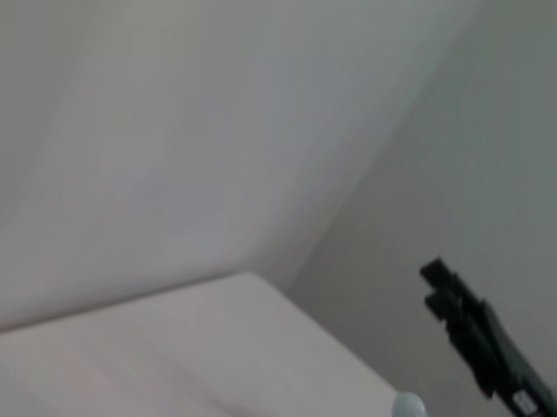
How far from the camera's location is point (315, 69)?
1.895 feet

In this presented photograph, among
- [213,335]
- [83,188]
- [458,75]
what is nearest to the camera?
[83,188]

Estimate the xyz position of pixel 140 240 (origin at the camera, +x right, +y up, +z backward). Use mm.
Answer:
(-132, -30, -532)

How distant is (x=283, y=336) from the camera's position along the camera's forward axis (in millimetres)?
681

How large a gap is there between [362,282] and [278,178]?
330mm

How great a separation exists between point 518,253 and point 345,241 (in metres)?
0.274

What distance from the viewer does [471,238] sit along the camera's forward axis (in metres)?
0.847

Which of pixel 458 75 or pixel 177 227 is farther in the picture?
pixel 458 75

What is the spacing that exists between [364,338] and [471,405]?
196 mm

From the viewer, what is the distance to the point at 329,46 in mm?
571

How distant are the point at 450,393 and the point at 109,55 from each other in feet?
2.513

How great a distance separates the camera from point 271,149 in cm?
62.1

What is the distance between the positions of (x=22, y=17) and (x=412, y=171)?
0.690 metres

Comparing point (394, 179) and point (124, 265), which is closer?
point (124, 265)

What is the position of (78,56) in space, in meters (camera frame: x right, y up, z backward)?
(-0.124, 0.100, -0.343)

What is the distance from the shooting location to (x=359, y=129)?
2.550 feet

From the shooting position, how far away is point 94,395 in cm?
42.7

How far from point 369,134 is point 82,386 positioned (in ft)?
1.827

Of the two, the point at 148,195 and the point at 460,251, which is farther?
the point at 460,251

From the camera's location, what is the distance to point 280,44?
50.3 cm

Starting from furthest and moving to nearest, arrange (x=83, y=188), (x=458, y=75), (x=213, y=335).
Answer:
(x=458, y=75) > (x=213, y=335) > (x=83, y=188)

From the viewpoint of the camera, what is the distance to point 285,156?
0.658 metres

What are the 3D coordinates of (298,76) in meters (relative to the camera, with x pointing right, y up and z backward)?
(0.027, 0.142, -0.562)
